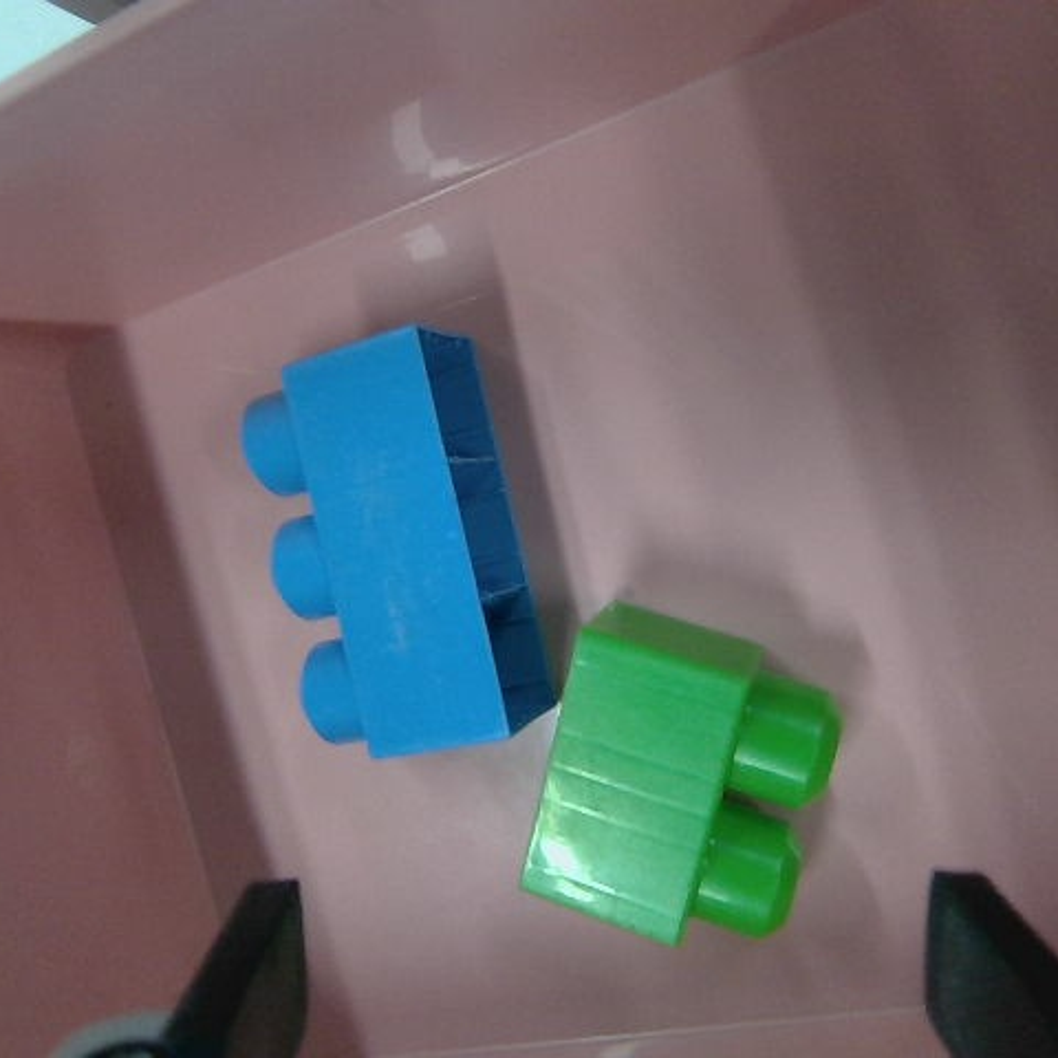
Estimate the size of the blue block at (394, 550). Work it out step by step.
Real size ≈ 9.4 cm
Edge pixels: (346, 347), (441, 748)
Size in the image = sqrt((441 - 346)^2 + (748 - 347)^2) = 412 px
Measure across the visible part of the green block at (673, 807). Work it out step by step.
Real size ≈ 6.8 cm
Edge pixels: (637, 932), (724, 636)
Size in the image = sqrt((724 - 637)^2 + (932 - 636)^2) = 309 px
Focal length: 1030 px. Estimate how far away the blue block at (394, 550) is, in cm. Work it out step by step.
Distance from the camera = focal length * real size / size in the image = 1030 * 9.4 / 412 = 23.5 cm
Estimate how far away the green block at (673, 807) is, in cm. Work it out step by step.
Distance from the camera = focal length * real size / size in the image = 1030 * 6.8 / 309 = 22.7 cm
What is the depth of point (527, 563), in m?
0.26
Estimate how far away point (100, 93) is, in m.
0.18
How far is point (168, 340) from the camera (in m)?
0.29
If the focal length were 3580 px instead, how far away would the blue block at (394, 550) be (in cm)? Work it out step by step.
Distance from the camera = focal length * real size / size in the image = 3580 * 9.4 / 412 = 81.7 cm
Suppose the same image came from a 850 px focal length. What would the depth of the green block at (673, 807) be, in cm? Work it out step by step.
Distance from the camera = focal length * real size / size in the image = 850 * 6.8 / 309 = 18.7 cm
